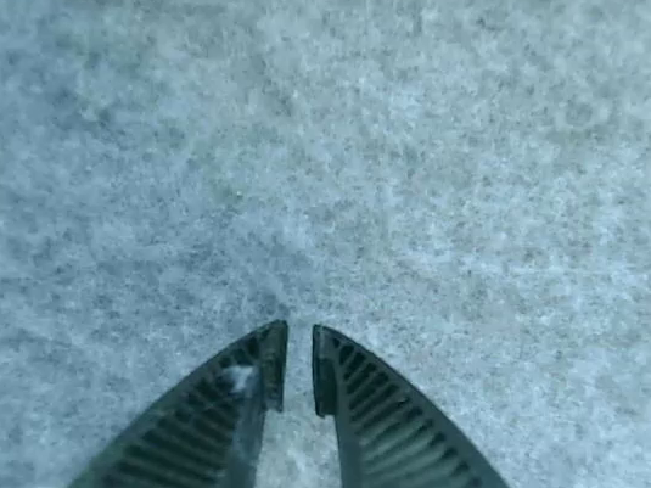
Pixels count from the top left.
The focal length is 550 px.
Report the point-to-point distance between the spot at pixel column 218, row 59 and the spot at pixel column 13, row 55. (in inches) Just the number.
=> 1.9
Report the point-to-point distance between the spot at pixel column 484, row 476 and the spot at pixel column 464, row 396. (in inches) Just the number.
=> 2.1
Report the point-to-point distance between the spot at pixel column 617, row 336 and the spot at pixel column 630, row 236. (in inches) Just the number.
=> 1.0
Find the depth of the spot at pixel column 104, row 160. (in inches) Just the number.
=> 5.3
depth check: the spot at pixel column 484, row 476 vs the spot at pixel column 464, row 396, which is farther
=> spot at pixel column 464, row 396
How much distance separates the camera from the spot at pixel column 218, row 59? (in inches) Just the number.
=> 5.5
